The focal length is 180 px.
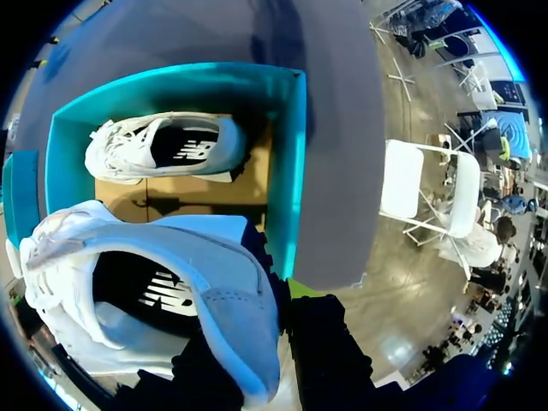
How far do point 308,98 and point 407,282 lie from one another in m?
2.228

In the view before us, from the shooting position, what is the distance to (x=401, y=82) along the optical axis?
1.042 meters

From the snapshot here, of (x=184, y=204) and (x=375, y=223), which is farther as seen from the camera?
(x=375, y=223)

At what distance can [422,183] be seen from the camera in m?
1.285

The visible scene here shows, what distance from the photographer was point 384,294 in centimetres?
148.6

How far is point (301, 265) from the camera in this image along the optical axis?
33.5 cm

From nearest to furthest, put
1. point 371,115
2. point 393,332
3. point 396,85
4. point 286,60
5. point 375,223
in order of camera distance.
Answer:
point 286,60 → point 371,115 → point 375,223 → point 396,85 → point 393,332

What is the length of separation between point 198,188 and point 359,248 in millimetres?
336

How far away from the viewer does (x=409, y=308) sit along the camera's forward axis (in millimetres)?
1711

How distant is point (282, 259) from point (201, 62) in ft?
1.139

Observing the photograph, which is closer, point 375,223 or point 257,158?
point 257,158

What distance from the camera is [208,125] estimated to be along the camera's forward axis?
198mm

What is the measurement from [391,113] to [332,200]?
1.396 meters

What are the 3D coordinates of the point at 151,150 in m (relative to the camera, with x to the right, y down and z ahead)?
(-0.122, -0.060, 0.145)

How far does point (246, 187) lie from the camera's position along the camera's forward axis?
28.2 cm

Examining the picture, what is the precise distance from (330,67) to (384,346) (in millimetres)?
3384

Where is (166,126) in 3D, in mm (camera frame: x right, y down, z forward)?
(-130, -102, 177)

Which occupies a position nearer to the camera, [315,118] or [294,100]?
[294,100]

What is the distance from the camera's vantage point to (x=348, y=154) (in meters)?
0.303

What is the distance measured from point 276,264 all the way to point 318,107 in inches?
10.44

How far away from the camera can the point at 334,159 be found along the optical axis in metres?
0.301

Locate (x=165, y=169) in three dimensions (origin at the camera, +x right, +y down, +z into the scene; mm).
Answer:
(-117, -44, 170)

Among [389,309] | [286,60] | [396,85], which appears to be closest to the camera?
[286,60]
